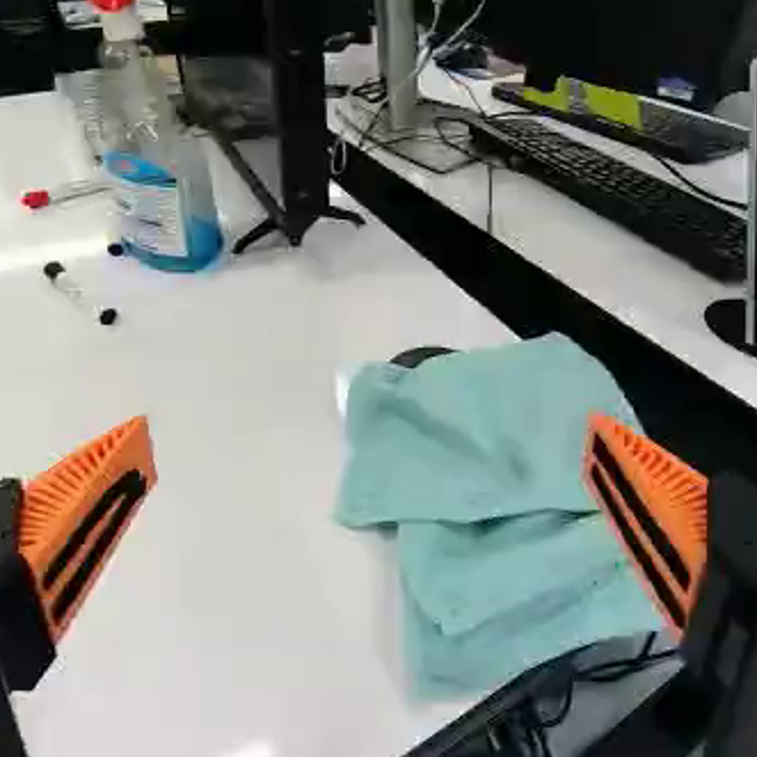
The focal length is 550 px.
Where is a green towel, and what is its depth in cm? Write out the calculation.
Position in the image: (465, 437)
Opposite edges: (468, 353), (519, 672)
Size in pixels = sqrt((519 - 468)^2 + (672 - 353)^2) = 323 px
Actual size ≈ 19.6 cm
Distance = focal length * actual size / size in pixels = 550 * 19.6 / 323 = 33.4 cm
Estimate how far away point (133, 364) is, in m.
0.45
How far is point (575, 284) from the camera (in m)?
0.53
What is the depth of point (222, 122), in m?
0.66
